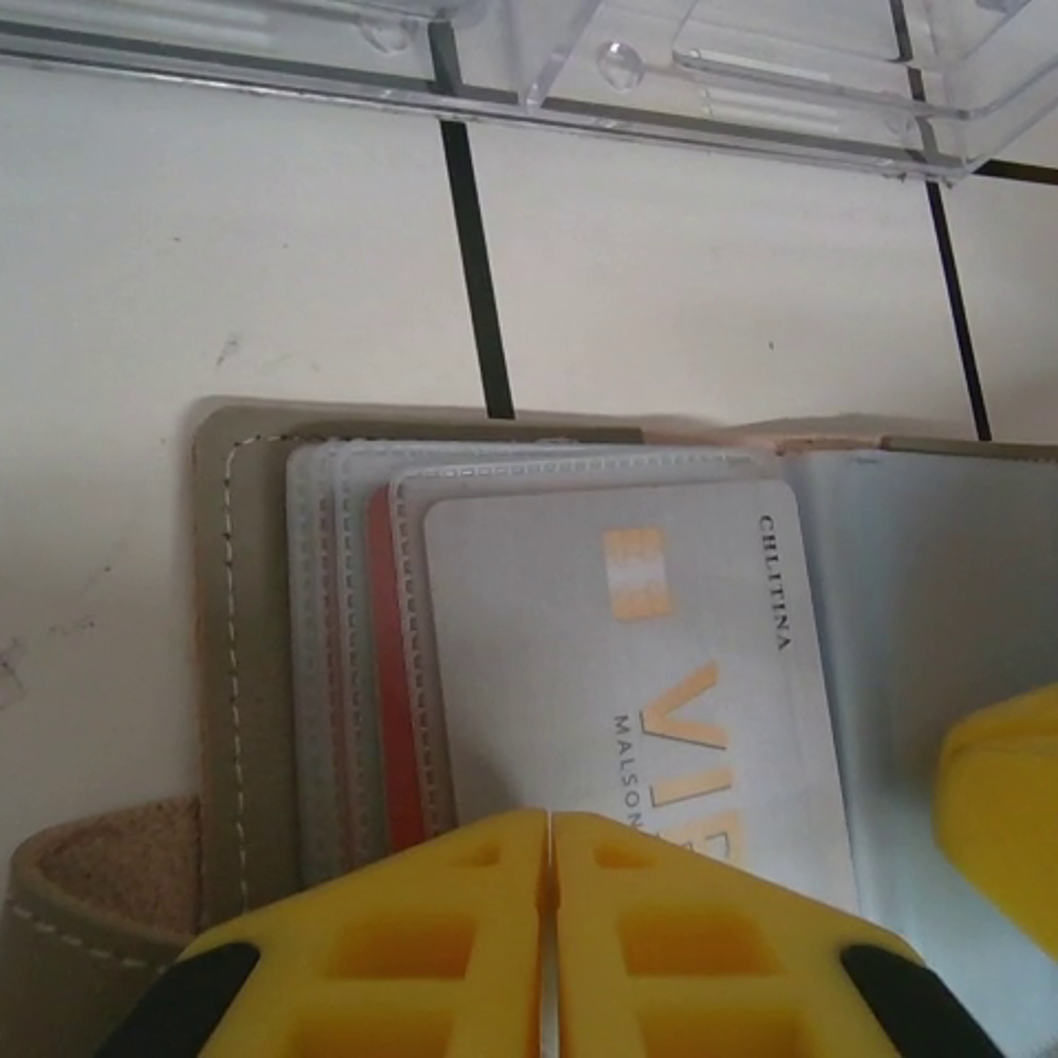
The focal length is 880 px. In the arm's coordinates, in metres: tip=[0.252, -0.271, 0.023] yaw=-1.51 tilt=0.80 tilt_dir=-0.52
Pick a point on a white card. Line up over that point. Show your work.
White card: at (631, 662)
Spot straight below the gripper: (490, 832)
Gap right in the picture: about 0.013 m
Gap up in the picture: about 0.020 m
Picture right, in the arm's axes = (cos(yaw), sin(yaw)) = (cos(-1.51), sin(-1.51)) = (0.061, -0.998)
Picture up, in the arm's axes = (-sin(yaw), cos(yaw)) = (0.998, 0.061)
Move = gap right * picture right + gap up * picture up = 0.013 * (0.061, -0.998) + 0.020 * (0.998, 0.061) = (0.021, -0.012) m
Goal = tip + move = (0.252, -0.271) + (0.021, -0.012) = (0.273, -0.283) m
Length of the move = sqrt(0.021^2 + (-0.012)^2) = 0.024 m
Already lined up (within 0.02 m)? 0.024 >= 0.02, so no
